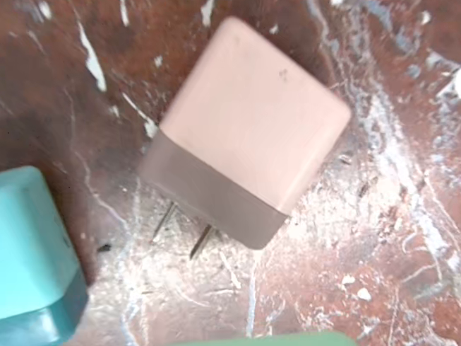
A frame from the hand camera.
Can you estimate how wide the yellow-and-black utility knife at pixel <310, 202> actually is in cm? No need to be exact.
I don't see the yellow-and-black utility knife anywhere in the frame.

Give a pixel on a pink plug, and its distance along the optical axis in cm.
<250, 138>, 12 centimetres

